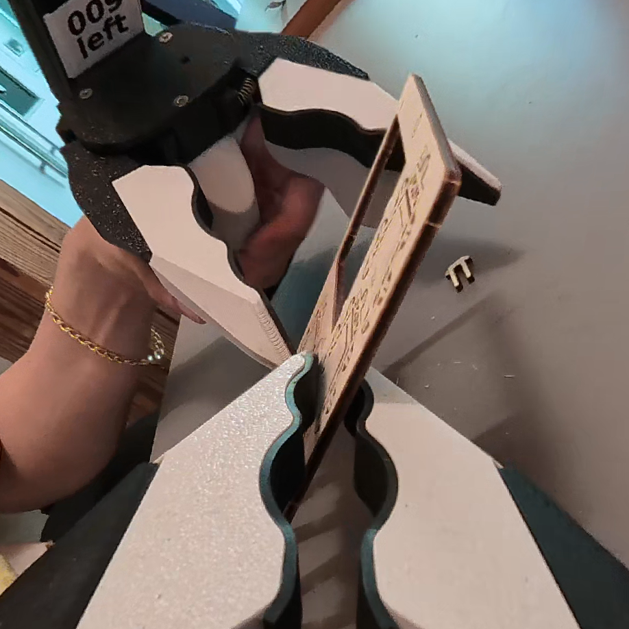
Distance from camera: which is greater, the surface at (406, 225) or the surface at (149, 391)?
surface at (149, 391)

What's the z-distance of the surface at (51, 138) from the camera? Answer in m. Digits only.
4.500

is the surface at (411, 131) behind the surface at (378, 125) depth-wise
(yes/no)
No

In this picture, how far from the camera is the surface at (436, 88)? Answer in m. Digits only.
0.341

Estimate the distance from the camera to the surface at (564, 438). Answer in m. Digits only.
0.144

Roughly how far is the surface at (406, 225) from the surface at (51, 138) in the actual scene? Answer in m. Digits only.
4.980

